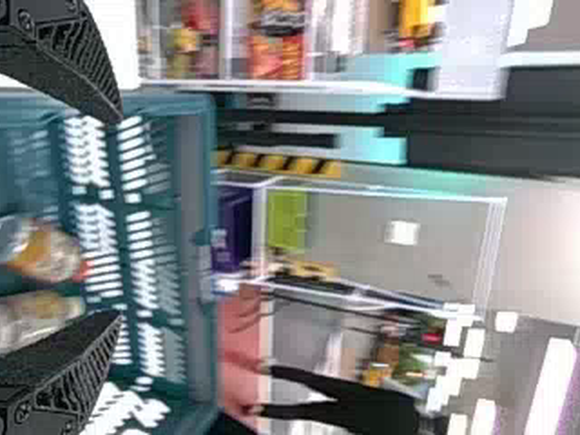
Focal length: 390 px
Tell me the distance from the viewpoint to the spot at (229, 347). About 3120 millimetres.
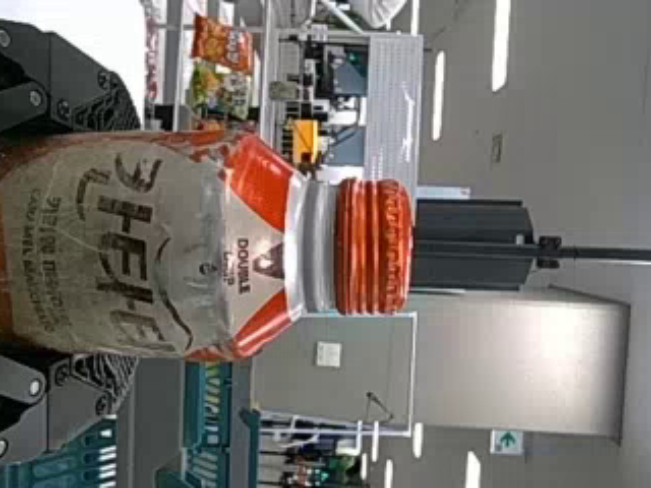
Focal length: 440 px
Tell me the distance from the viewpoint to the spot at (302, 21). About 7671 millimetres.
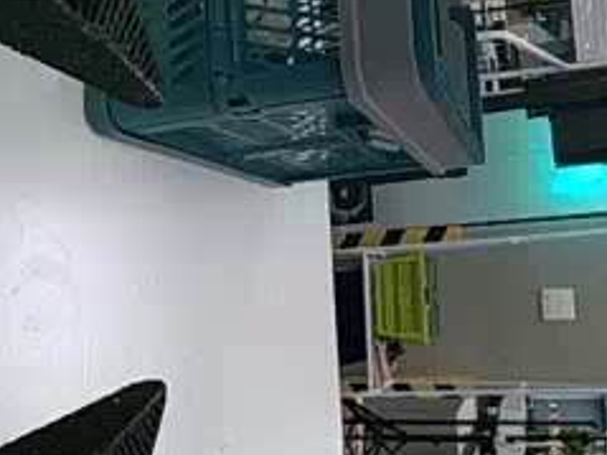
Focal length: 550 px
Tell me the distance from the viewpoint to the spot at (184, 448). About 474 millimetres.
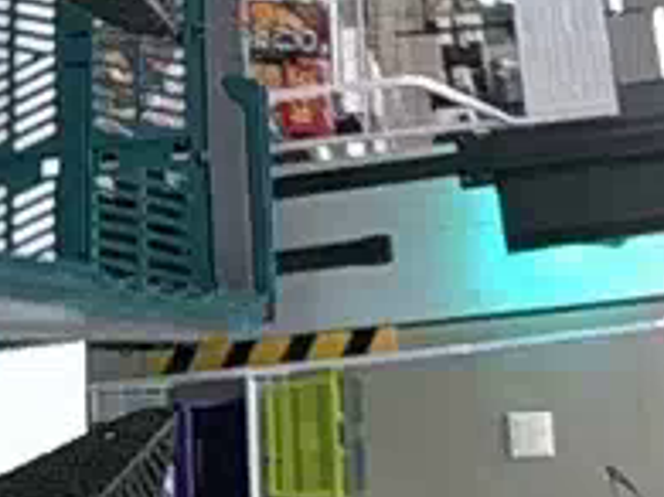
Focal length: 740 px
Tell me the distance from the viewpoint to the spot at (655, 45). About 6273 millimetres.
